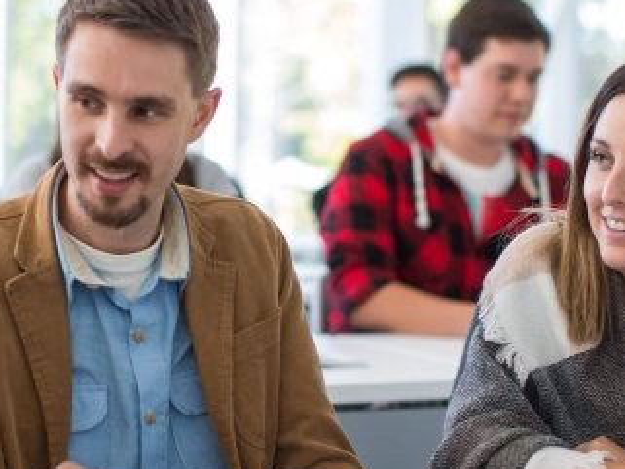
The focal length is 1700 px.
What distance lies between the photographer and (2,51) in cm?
761

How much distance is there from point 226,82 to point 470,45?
3.78m

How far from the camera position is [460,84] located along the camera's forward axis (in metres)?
4.26

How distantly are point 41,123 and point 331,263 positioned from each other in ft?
13.3

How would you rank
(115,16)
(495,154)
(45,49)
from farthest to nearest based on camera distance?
(45,49)
(495,154)
(115,16)

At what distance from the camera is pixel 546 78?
7.85 meters

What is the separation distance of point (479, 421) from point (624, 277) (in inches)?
12.3

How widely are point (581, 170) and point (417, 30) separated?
18.9ft

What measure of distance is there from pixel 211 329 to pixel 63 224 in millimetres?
249

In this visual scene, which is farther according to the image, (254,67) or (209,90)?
(254,67)

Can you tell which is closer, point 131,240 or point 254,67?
point 131,240

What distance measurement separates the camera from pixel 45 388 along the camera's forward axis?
2.21 metres

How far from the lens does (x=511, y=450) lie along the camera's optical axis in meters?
2.17

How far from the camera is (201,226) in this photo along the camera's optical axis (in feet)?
7.85

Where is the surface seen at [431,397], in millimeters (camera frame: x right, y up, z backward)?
(218, -301, -3152)

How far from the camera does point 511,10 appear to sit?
4.32m

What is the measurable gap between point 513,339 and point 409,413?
86 cm

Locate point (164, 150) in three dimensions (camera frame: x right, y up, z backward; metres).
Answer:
(-0.20, 0.11, -2.26)

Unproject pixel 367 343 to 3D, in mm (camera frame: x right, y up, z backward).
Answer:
(119, -240, -3752)

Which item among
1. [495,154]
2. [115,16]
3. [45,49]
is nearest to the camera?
[115,16]

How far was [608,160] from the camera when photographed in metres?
2.34

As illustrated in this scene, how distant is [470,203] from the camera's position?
4.12 meters

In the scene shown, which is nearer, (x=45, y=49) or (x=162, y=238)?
(x=162, y=238)
